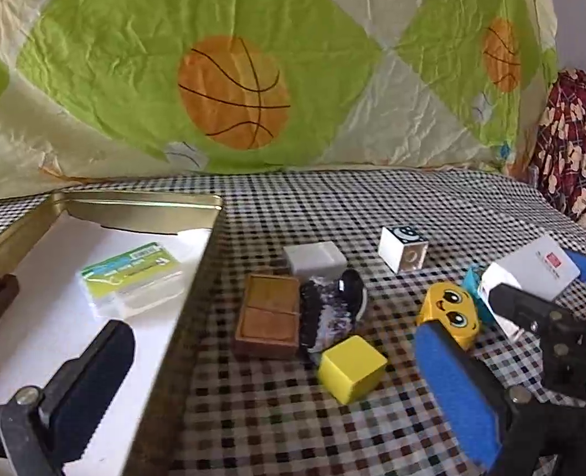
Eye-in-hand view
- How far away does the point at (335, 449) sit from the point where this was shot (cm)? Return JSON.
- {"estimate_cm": 15.6}
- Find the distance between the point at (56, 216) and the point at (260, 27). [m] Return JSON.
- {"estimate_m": 0.343}
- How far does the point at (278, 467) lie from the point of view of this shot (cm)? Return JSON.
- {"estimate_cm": 14.4}
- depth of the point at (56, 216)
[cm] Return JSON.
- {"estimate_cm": 29.9}
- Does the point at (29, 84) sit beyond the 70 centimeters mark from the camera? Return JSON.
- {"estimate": false}
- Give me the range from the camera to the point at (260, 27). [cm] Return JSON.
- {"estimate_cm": 38.1}
